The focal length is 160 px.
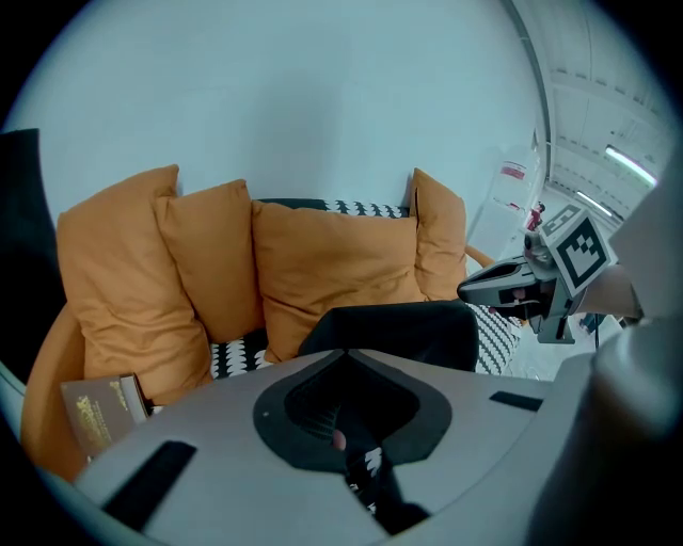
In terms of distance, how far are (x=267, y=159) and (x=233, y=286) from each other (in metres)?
0.32

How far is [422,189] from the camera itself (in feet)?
1.73

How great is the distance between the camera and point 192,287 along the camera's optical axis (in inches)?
9.79

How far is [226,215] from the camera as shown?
25.4 centimetres

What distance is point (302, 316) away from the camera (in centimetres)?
32.8

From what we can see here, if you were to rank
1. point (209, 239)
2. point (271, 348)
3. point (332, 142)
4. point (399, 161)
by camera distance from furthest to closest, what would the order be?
point (399, 161)
point (332, 142)
point (271, 348)
point (209, 239)

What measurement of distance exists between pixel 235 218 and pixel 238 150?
0.19 meters

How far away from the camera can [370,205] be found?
0.52m

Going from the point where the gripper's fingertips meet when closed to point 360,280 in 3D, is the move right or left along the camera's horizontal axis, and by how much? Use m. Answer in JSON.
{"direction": "right", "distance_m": 0.035}

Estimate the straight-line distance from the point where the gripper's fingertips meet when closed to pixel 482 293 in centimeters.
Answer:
17.4

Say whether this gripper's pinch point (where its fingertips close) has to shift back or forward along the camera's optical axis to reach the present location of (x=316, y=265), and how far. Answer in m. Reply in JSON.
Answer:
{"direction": "forward", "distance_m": 0.228}

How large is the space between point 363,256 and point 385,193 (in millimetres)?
326

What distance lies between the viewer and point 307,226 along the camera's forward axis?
0.33 meters

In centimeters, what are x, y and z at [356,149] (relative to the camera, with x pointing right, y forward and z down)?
(4.4, 41.6, -37.2)

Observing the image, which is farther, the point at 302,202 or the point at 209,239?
the point at 302,202

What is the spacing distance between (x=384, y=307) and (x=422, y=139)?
2.172ft

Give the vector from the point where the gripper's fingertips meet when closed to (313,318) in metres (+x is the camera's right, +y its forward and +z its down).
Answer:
(-0.069, 0.221, 0.043)

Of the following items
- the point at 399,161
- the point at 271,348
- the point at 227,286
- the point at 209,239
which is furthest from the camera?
the point at 399,161

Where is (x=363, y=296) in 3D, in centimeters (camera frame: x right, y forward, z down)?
(5.3, 39.9, 6.0)

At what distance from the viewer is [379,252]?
40.5 centimetres

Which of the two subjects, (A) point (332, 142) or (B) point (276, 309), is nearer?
(B) point (276, 309)

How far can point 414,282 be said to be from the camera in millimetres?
515

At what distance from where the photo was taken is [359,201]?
1.709 feet

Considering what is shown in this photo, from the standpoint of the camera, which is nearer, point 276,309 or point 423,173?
point 276,309

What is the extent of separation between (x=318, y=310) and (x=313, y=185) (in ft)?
1.14

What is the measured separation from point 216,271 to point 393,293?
41.9cm

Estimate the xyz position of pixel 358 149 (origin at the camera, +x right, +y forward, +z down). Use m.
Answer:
(0.048, 0.418, -0.373)
